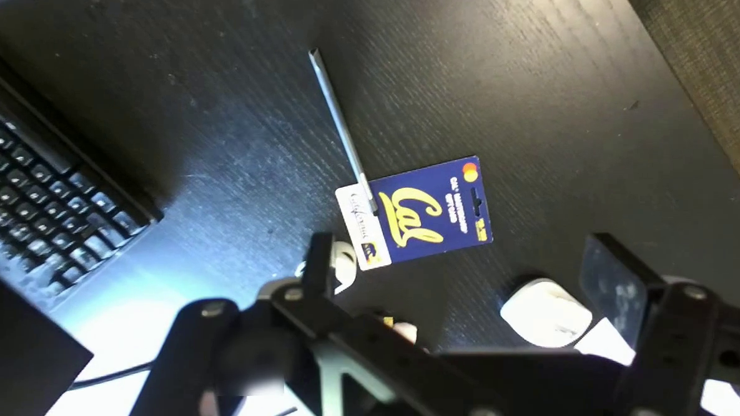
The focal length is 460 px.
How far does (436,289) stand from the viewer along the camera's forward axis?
480 millimetres

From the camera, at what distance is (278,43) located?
0.373 metres

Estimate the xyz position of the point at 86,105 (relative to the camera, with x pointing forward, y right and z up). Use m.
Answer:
(0.403, -0.247, 0.090)

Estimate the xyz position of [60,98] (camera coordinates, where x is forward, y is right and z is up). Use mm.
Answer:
(401, -268, 95)

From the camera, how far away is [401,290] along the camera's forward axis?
1.582 ft

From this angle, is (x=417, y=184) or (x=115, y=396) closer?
(x=417, y=184)

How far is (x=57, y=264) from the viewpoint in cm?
43.2

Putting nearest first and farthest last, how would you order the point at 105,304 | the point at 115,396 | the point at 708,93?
the point at 105,304, the point at 115,396, the point at 708,93

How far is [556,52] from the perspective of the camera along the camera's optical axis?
0.368m

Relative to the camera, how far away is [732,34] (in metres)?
1.015

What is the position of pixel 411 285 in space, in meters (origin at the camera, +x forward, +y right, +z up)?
(0.479, 0.043, -0.082)

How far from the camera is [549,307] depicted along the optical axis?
45.0cm

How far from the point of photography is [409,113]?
1.296 ft

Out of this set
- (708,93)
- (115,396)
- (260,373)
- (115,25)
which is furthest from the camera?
(708,93)

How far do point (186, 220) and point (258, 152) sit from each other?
0.353ft

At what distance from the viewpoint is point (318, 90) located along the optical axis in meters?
0.389

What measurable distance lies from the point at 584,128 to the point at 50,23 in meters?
0.452

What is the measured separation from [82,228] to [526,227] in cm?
41.2

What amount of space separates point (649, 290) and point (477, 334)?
0.403 metres

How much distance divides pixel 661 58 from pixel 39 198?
538 mm

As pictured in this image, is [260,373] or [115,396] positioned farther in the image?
[115,396]

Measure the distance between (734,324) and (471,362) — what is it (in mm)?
70
